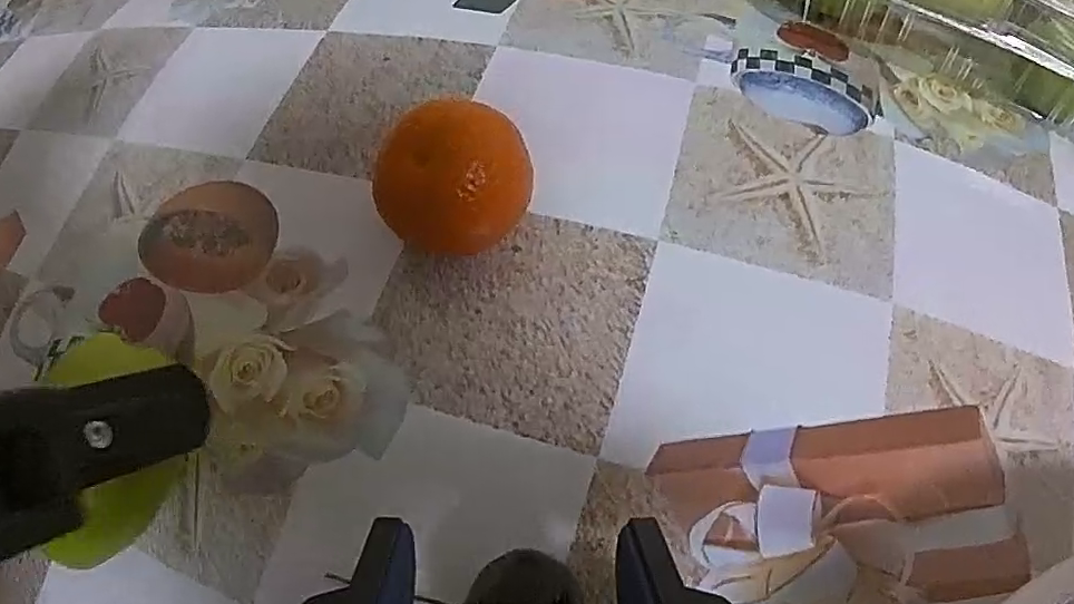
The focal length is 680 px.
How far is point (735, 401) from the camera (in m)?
0.159
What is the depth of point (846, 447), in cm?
15.2
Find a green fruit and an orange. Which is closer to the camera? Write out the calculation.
Green fruit: pixel (119, 509), depth ~ 12.8 cm
Orange: pixel (453, 167), depth ~ 15.5 cm
Depths: 12.8 < 15.5
Answer: green fruit
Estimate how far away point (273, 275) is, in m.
0.188
